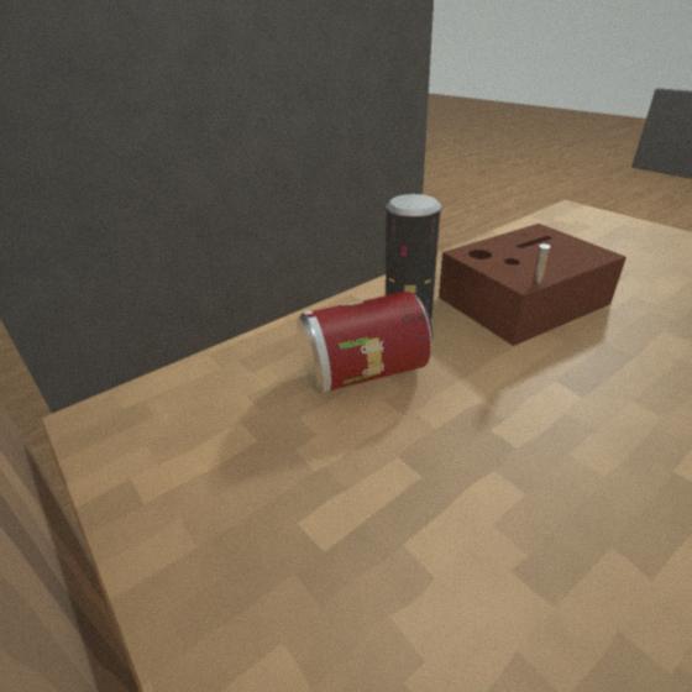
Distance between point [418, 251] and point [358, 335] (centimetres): 11.9
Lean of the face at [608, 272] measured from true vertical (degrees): 0
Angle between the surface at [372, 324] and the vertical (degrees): 56
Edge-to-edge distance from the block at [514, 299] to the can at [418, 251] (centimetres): 3.2
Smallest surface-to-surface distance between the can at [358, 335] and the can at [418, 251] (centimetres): 2.0
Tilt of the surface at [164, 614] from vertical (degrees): 90
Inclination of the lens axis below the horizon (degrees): 35
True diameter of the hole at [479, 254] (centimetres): 2.6
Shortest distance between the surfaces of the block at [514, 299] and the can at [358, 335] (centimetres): 9.1
